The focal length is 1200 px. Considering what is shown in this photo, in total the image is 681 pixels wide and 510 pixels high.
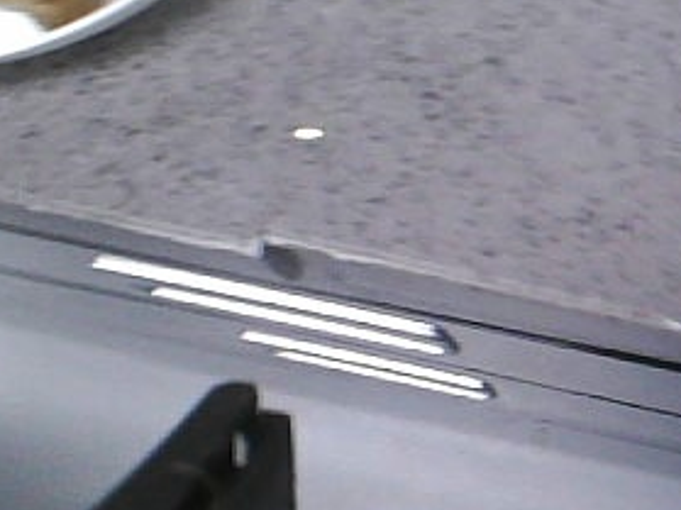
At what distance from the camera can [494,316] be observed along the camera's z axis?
11.44 inches

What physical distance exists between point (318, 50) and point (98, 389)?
3.285 feet

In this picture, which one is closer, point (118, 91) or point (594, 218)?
point (594, 218)

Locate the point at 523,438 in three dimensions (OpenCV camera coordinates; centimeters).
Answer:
(17.4, 17.3, 115.2)

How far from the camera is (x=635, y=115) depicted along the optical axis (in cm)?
27.0

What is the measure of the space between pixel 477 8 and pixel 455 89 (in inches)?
0.83

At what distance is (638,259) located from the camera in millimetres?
264

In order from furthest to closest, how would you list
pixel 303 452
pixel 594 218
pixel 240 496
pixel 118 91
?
pixel 303 452, pixel 118 91, pixel 594 218, pixel 240 496

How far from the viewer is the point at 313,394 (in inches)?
47.28

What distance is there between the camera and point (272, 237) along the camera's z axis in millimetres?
282

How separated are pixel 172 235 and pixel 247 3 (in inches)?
2.34

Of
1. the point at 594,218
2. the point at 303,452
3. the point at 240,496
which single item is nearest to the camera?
the point at 240,496

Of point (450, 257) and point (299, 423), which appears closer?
point (450, 257)

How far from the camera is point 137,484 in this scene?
0.316 ft

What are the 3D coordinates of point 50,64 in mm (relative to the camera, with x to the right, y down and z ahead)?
(-71, -47, 302)

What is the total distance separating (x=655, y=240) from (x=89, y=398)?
1.042 metres

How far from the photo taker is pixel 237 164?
0.942 feet

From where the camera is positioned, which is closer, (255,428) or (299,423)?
(255,428)

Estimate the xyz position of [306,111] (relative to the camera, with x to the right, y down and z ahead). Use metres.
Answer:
(-0.008, -0.034, 0.286)

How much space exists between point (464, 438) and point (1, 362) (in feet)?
1.556

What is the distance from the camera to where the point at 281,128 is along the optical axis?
0.287 metres

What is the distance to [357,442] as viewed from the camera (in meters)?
1.181
